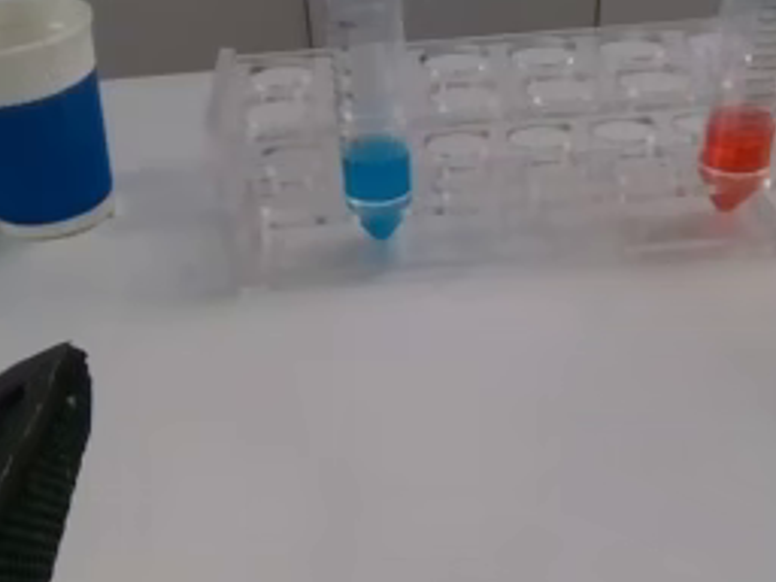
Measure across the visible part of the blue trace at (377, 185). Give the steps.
Real size ≈ 4.2 cm
Edge pixels: (377, 134), (377, 237)
Size in the image = 237 - 134 = 103 px
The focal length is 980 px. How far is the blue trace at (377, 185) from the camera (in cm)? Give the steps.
Distance from the camera = focal length * real size / size in the image = 980 * 4.2 / 103 = 40.0 cm
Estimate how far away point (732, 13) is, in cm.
36.4
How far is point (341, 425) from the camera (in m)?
0.35
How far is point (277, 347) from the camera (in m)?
0.38
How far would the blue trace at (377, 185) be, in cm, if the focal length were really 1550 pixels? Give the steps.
Distance from the camera = focal length * real size / size in the image = 1550 * 4.2 / 103 = 63.2 cm
